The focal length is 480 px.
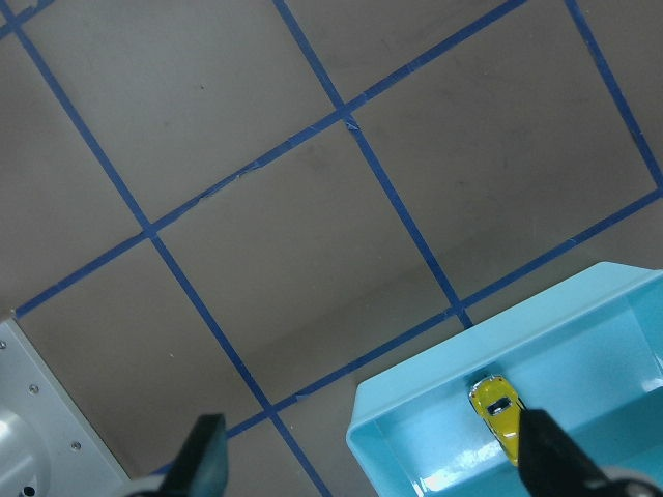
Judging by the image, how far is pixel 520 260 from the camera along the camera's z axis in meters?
0.503

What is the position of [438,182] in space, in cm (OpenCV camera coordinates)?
(10.4, -6.4, 49.3)

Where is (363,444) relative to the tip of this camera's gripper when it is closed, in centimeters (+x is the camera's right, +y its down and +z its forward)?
(1.3, 13.1, 30.0)

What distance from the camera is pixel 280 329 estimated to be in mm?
525

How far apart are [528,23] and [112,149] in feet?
1.435

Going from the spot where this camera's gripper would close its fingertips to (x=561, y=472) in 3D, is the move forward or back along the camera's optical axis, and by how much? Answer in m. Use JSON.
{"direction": "back", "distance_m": 0.042}

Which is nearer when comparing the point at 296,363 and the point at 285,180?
the point at 285,180

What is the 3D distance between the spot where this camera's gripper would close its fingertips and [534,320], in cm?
33.8

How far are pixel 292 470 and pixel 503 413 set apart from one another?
246mm

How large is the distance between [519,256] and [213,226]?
32.3 cm

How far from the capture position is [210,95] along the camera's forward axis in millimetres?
486

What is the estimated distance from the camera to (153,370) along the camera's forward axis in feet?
1.763

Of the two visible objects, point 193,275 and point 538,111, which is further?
point 193,275

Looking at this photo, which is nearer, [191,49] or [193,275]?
[191,49]

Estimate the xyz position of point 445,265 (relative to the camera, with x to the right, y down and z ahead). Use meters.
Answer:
(0.114, 0.021, 0.506)

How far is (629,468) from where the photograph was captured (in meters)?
0.527

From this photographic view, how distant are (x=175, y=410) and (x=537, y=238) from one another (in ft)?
1.444

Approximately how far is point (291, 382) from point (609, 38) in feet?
1.575

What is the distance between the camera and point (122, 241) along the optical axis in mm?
515

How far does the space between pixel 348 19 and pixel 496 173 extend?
213 mm

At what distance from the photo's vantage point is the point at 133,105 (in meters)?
0.490

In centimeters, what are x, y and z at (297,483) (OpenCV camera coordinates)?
(-4.6, 27.5, 55.4)

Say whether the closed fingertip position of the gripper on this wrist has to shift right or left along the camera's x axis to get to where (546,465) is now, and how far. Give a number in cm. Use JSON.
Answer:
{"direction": "right", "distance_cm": 4.4}

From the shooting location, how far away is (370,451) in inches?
18.48

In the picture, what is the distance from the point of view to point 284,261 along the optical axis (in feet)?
1.681
